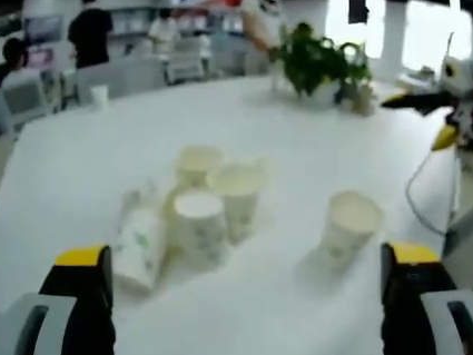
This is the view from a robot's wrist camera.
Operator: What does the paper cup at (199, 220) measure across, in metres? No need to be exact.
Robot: 0.05 m
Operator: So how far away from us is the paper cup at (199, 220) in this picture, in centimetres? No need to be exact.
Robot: 24 cm
